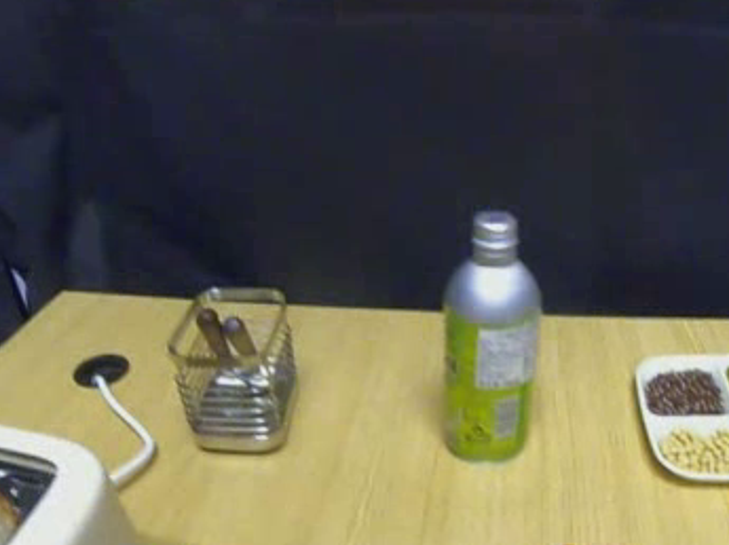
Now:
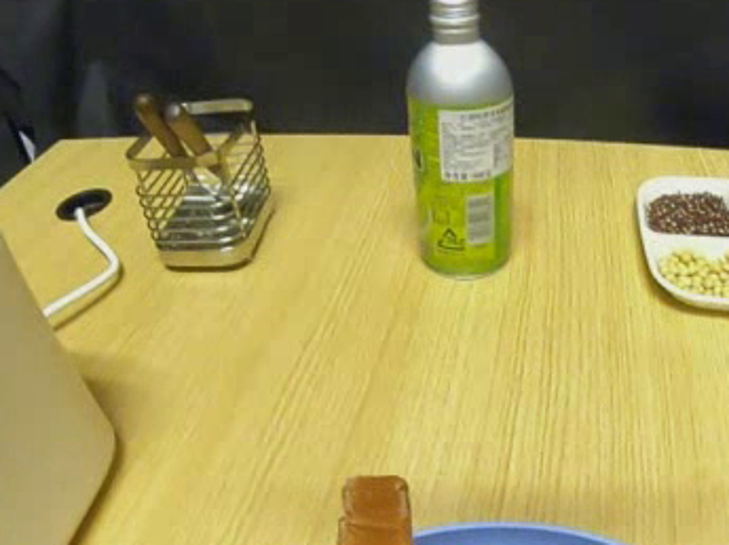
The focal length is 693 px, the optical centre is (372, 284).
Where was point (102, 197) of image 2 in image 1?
[119, 364]
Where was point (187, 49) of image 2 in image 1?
[184, 197]
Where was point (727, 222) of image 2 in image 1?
[717, 399]
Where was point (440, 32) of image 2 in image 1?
[481, 253]
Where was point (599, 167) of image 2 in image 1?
[596, 345]
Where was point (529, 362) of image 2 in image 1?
[554, 541]
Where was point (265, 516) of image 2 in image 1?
out of view
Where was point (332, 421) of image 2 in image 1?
out of view
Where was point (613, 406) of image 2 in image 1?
out of view
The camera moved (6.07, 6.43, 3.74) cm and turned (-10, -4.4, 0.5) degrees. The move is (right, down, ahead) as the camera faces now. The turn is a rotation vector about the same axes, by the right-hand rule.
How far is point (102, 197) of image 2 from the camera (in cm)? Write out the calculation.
Same point in image 1: (119, 364)
Lens distortion: too large to triangulate
Depth by eye ≈ 59.7 cm
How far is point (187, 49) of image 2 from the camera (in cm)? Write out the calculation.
Same point in image 1: (184, 197)
Lens distortion: too large to triangulate
Depth by eye ≈ 80.3 cm
